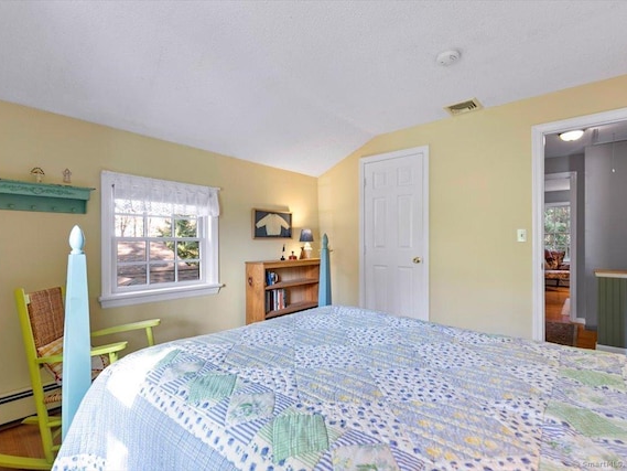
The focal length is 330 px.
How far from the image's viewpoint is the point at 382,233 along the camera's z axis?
366 centimetres

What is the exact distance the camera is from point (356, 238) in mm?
3885

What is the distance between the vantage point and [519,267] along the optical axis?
109 inches

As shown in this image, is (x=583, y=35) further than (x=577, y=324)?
No

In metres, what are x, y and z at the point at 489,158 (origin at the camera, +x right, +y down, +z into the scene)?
(1.58, -0.69, 2.93)

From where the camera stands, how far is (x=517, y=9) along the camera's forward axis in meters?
1.78

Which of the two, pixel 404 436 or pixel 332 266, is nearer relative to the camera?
pixel 404 436

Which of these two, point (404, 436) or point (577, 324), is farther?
point (577, 324)

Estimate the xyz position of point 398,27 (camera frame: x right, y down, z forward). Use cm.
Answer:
(50, -123, 193)

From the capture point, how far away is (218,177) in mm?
3259

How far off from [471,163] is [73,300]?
311 centimetres

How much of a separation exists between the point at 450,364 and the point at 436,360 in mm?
56

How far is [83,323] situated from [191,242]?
5.93 ft

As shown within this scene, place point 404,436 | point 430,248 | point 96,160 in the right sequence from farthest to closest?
point 430,248, point 96,160, point 404,436

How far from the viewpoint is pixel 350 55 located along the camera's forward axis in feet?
7.14

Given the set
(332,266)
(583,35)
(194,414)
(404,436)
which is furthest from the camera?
(332,266)

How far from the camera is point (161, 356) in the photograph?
4.20 feet

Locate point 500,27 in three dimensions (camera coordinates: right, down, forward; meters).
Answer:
(1.09, -1.22, 1.91)

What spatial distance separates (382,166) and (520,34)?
1804 mm

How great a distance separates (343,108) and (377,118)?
43 centimetres

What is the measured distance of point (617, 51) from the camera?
2106 mm

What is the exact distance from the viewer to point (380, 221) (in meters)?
3.68

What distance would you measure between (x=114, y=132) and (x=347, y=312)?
2.26 meters
